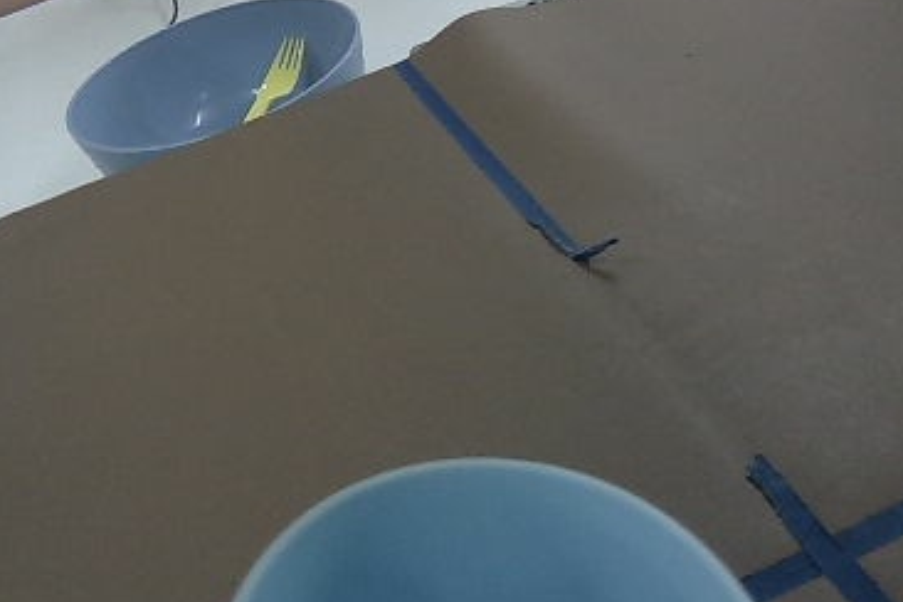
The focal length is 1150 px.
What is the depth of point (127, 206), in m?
0.598
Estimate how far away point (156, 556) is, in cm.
39.1
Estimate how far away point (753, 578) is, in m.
0.325
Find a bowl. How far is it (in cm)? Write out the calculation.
Location: (186, 82)
Edge pixels: (69, 130), (353, 16)
Span in the image = √((353 - 69)² + (130 - 16)²) = 306 px
Physical span ≈ 19.5 cm
Depth = focal length · physical span / span in the image = 1150 · 19.5 / 306 = 73.3 cm
